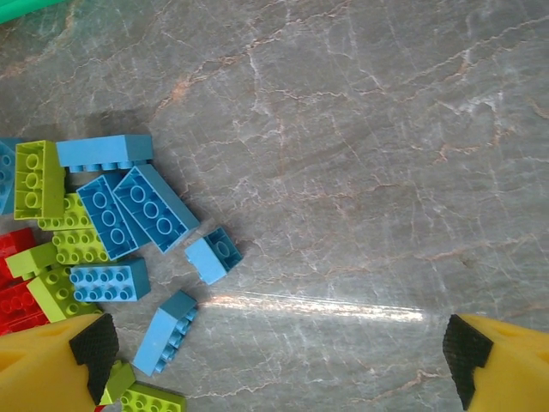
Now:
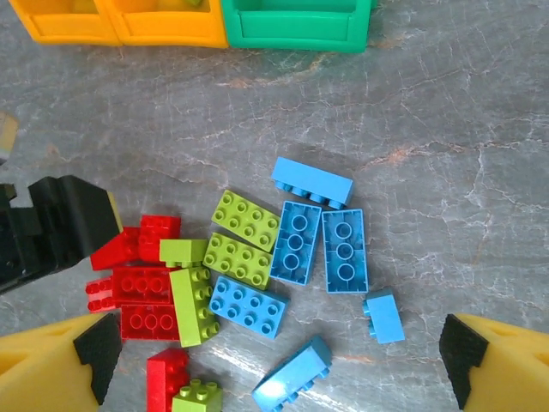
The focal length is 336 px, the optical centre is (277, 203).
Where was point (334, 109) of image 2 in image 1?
[106, 64]
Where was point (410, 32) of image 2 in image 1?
out of view
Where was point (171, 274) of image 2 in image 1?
[28, 286]
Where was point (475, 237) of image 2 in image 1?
[274, 147]
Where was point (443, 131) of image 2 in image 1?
[209, 47]
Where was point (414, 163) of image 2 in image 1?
[196, 92]
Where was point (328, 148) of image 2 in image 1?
[118, 107]
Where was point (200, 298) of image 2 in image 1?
[63, 297]
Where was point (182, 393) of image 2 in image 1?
hidden
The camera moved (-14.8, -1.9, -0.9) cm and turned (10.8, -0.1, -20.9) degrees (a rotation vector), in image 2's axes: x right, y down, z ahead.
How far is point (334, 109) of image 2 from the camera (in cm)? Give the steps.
In image 1: (106, 64)
Lens distortion: small
Corrected for the turn = (106, 64) rotated by (-10.8, 0.1, 20.9) degrees = (164, 86)
Disparity in x = 164 − 334 = -170 px
Pixels from centre = 164 − 277 = -113 px
Depth = (focal length × move right − pixels from centre × move ahead) ÷ disparity = (336 × (-14.8) − (-113) × (-0.9)) ÷ (-170) = (-4972.8 − 101.7) ÷ (-170) = -5074.5 ÷ (-170) = 29.9 cm
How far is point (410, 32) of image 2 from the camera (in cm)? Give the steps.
In image 1: out of view, so can't triangulate
Depth ≈ 28.5 cm
